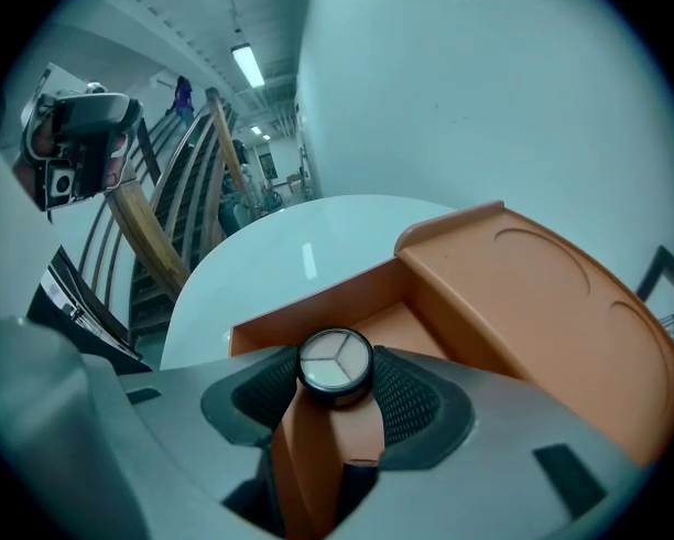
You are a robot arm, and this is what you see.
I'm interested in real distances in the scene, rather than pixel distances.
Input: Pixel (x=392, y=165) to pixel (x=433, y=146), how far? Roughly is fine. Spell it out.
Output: Twenty-two centimetres
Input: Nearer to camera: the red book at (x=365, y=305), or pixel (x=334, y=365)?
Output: No red book visible
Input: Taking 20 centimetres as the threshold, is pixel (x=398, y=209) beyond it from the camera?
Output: Yes
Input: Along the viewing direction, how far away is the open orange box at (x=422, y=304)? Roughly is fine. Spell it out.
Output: Twelve centimetres
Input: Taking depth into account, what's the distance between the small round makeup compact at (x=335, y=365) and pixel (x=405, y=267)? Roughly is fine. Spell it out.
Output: Eight centimetres
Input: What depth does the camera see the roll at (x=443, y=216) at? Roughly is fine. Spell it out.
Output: No roll in this image
